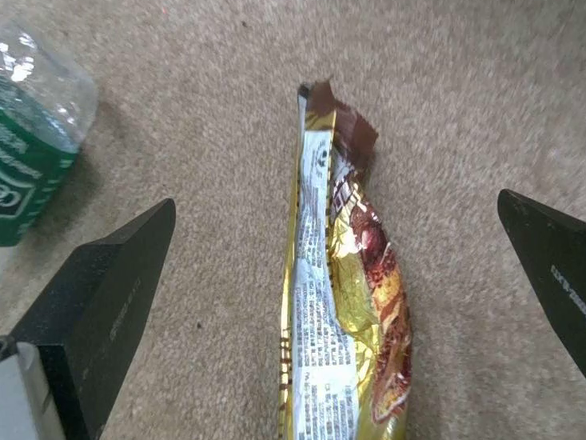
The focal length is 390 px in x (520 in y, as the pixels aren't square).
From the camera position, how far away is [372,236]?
191mm

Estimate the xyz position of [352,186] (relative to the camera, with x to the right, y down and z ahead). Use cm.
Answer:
(3.0, -1.3, 19.6)

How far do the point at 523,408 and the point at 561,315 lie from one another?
0.116 metres

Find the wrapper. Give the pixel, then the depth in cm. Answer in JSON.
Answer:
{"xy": [343, 296], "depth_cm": 19.6}

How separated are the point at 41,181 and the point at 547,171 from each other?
287mm

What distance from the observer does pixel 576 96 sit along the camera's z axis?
211 mm

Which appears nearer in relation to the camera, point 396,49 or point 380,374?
point 380,374

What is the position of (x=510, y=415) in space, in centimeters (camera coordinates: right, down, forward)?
(10.8, 7.3, 19.1)

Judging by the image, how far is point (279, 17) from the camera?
0.259m

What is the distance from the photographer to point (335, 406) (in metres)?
0.191

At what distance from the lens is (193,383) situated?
0.731ft

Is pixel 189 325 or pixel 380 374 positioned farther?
pixel 189 325

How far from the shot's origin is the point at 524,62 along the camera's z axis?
0.723 feet

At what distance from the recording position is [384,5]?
245 mm

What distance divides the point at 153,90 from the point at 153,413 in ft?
0.509

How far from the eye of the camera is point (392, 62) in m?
0.236

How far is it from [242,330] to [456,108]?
0.517 feet
